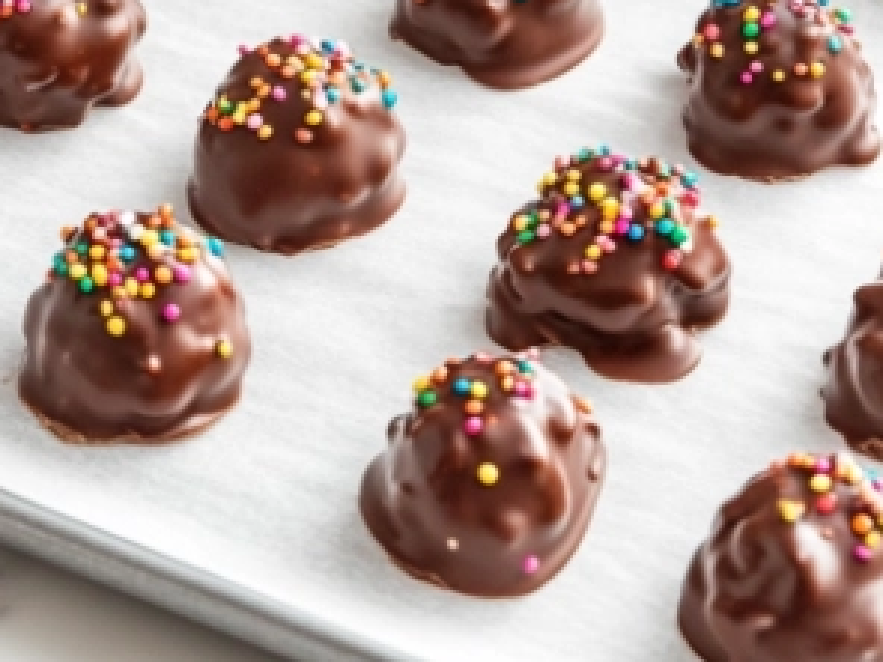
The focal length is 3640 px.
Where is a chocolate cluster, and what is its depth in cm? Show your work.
Pixel: (132, 332)
Edges: (85, 439), (183, 225)
Apparent size = √((183 − 85)² + (439 − 225)²) = 235 px
Physical size ≈ 3.5 cm
Distance = focal length × physical size ÷ apparent size = 3640 × 3.5 ÷ 235 = 54.2 cm
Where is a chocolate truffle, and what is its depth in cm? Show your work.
Pixel: (487, 478)
Edges: (419, 577), (556, 377)
Apparent size = √((556 − 419)² + (577 − 377)²) = 242 px
Physical size ≈ 3.5 cm
Distance = focal length × physical size ÷ apparent size = 3640 × 3.5 ÷ 242 = 52.6 cm
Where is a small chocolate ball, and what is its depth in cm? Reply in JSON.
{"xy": [806, 585], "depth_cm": 50.9}
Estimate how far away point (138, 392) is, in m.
0.542
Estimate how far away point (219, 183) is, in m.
0.583
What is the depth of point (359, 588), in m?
0.528
